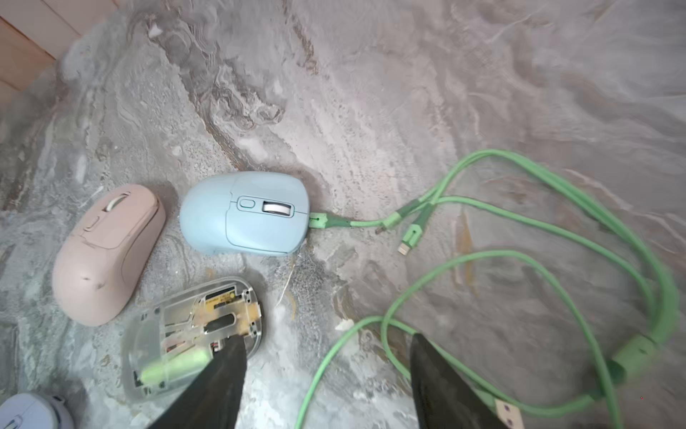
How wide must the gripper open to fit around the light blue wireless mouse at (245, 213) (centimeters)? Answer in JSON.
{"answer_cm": 5.6}
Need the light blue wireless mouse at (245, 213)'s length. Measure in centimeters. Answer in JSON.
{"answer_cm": 9.7}
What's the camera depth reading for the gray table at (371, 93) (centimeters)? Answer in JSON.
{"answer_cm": 21.4}
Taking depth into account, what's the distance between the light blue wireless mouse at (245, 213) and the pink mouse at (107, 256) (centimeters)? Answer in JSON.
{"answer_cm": 10.9}
